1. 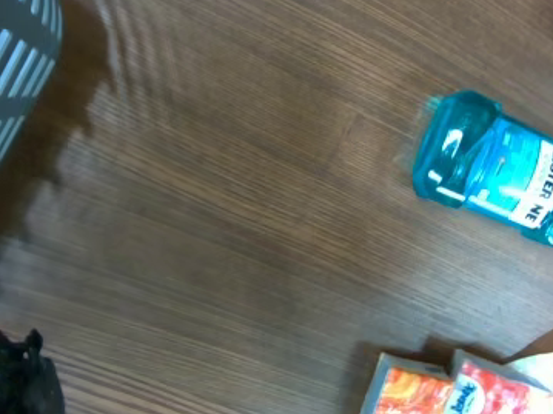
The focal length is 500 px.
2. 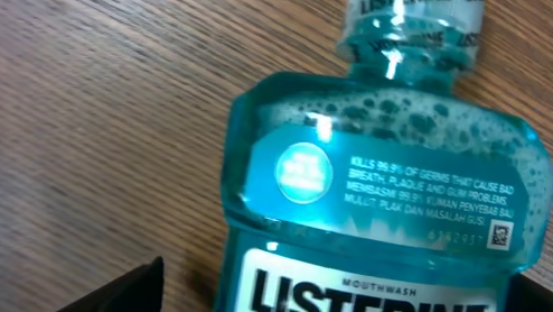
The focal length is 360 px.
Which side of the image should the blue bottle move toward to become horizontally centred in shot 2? left
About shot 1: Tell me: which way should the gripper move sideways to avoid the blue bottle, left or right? left
